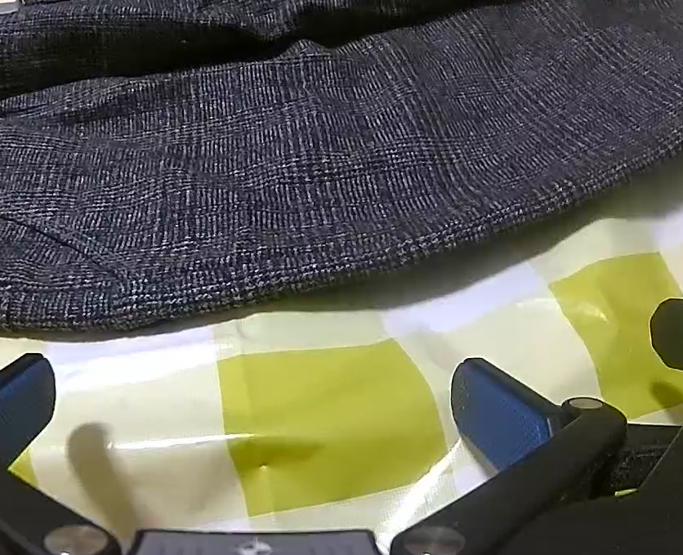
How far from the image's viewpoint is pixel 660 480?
74 millimetres

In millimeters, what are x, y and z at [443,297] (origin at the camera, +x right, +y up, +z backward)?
(33, -7, -193)

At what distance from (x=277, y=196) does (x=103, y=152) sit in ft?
0.273

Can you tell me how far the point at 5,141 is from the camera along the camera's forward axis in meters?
0.238

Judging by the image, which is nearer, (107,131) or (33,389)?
(33,389)

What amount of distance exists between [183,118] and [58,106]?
6.6 centimetres

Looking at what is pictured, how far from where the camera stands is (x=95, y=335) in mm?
184

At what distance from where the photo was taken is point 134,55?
0.280 m

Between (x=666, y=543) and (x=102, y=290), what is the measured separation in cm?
17.7

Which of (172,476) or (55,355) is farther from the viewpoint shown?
(55,355)

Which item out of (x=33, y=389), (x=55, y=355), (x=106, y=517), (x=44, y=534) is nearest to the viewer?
(x=44, y=534)

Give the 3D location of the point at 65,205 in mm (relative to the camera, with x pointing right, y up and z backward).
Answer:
(-107, 27, -219)

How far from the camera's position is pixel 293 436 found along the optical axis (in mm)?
160

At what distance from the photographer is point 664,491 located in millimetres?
69

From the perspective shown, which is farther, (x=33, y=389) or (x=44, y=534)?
(x=33, y=389)

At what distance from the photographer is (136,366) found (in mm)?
175

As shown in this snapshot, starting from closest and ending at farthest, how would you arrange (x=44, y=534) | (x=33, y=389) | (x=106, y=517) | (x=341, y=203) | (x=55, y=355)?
(x=44, y=534) < (x=33, y=389) < (x=106, y=517) < (x=55, y=355) < (x=341, y=203)

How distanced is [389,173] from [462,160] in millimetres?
30

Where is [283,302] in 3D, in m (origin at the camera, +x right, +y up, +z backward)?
(-0.018, -0.008, -0.193)

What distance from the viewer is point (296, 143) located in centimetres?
24.2

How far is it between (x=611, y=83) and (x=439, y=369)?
6.38 inches

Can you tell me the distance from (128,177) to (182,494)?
133 mm

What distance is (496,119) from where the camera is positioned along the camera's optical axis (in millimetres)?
246
